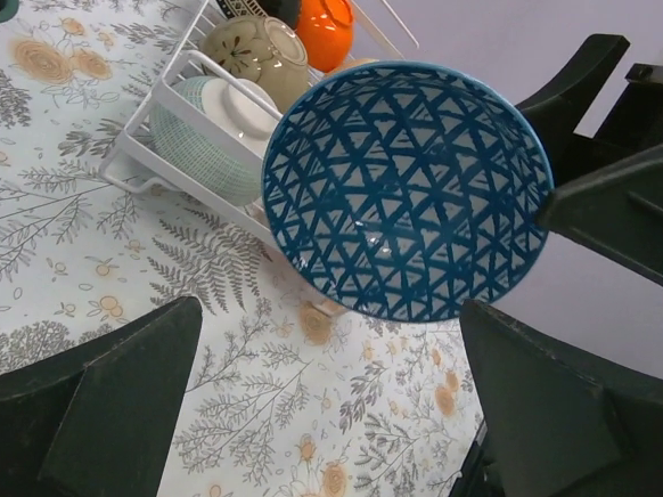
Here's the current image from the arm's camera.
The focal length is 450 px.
How much distance separates the camera from the surface at (217, 194)? Round it. 34 centimetres.
How much distance separates the camera from the surface at (494, 170)? Round it. 19 centimetres.
How much distance separates the camera from the surface at (55, 249)? Round it. 29 centimetres.
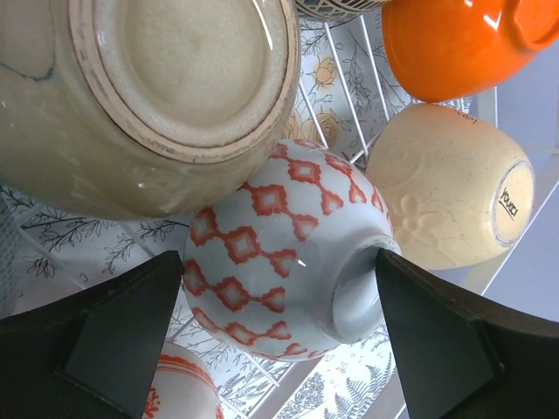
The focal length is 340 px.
How much distance separates the camera from the surface at (298, 147)? Round it. 15 centimetres.
How much distance separates the camera from the surface at (434, 299)? Round it. 9 centimetres.
How much distance separates the camera from the surface at (345, 167)? Round it. 15 centimetres.
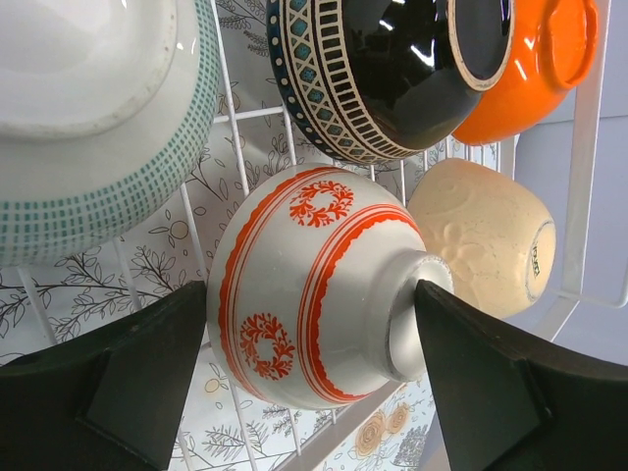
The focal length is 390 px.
How much distance separates the camera from the surface at (278, 119)? Round it. 21 centimetres.
How much distance separates the camera from the surface at (242, 144)? Round it. 20 centimetres.
How much distance separates the camera from the surface at (137, 434)? Round it. 9 centimetres.
